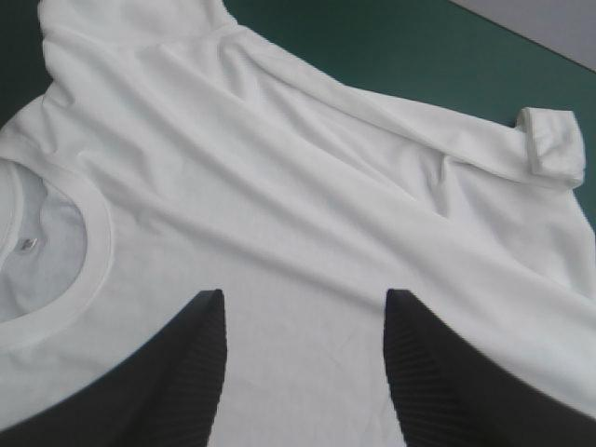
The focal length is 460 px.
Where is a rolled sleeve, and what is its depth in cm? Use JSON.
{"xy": [549, 140], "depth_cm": 42.9}
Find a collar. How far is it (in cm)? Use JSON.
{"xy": [88, 270], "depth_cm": 39.1}
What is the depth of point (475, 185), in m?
0.42
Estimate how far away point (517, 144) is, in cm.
43.8
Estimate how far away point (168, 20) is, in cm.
46.8
